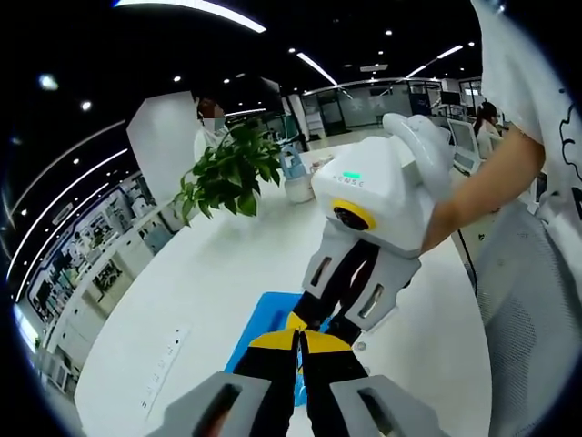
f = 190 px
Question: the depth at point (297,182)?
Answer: Roughly 660 millimeters.

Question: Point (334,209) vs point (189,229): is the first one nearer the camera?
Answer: Yep.

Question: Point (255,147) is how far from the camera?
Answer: Roughly 534 millimeters from the viewpoint.

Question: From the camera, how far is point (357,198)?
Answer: Around 87 millimeters.

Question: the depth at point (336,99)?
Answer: The camera is 4465 millimeters from point (336,99).

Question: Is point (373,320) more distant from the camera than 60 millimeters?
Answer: Yep.

